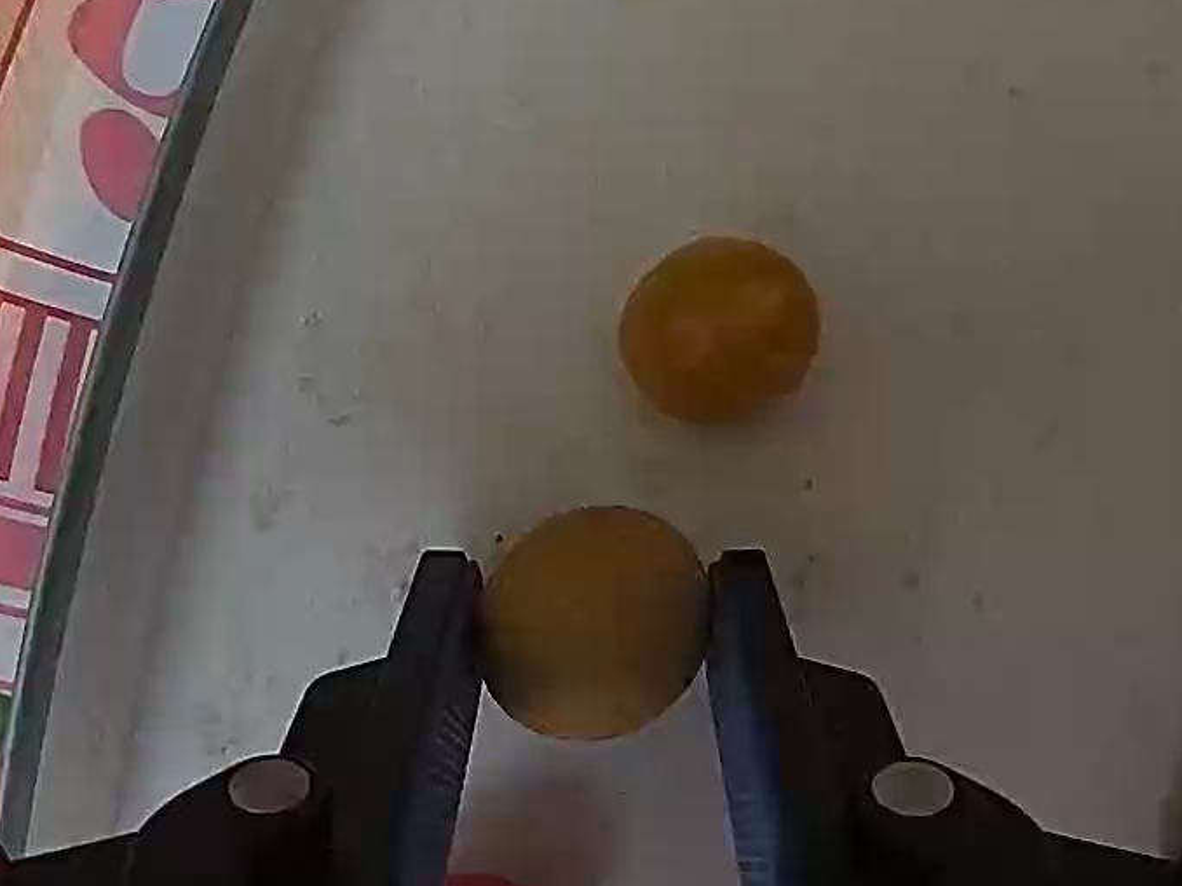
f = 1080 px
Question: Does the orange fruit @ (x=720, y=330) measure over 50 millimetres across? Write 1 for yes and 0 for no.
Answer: 0

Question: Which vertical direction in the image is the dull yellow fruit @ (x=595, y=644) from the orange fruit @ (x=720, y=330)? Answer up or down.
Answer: down

